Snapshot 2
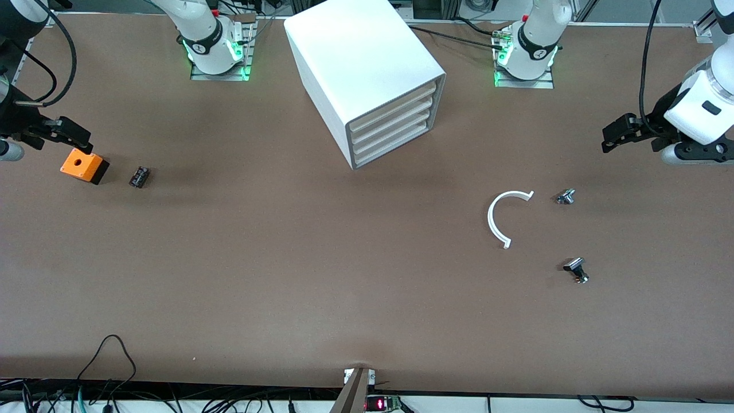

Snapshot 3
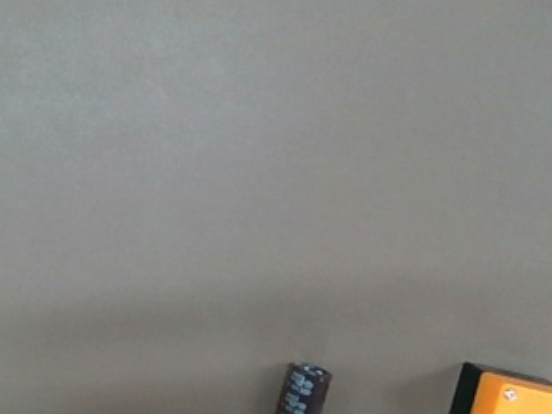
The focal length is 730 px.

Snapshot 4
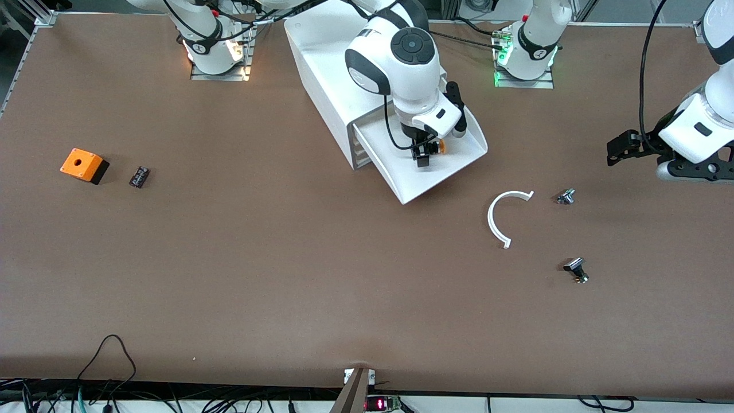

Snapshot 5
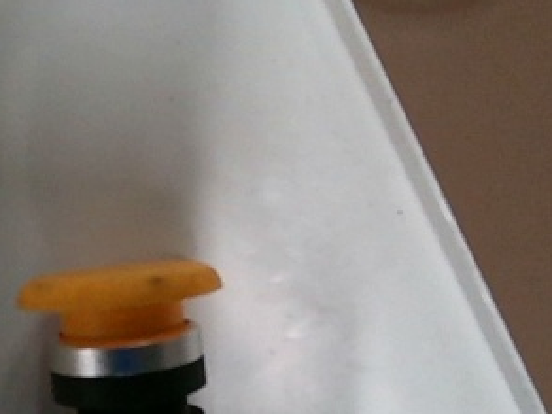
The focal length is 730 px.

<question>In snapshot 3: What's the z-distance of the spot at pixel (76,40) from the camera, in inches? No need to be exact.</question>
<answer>20 in</answer>
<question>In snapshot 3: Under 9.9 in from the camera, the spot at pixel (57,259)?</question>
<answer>No</answer>
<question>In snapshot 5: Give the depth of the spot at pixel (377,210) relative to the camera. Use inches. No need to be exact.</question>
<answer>7 in</answer>
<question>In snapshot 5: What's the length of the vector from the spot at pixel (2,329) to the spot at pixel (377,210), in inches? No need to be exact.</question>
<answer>3 in</answer>
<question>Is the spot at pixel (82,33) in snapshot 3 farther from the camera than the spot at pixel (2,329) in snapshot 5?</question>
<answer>Yes</answer>
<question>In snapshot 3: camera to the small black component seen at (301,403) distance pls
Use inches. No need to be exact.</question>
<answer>21 in</answer>
